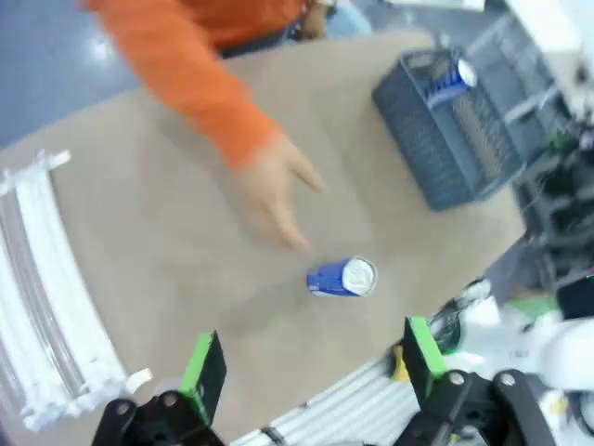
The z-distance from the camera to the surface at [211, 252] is 49.4 cm.
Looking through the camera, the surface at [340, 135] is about 60.3 cm away.
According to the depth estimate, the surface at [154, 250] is 46.5 cm from the camera.
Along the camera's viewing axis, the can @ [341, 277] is 42.0 cm out.
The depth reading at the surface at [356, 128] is 61.8 cm.
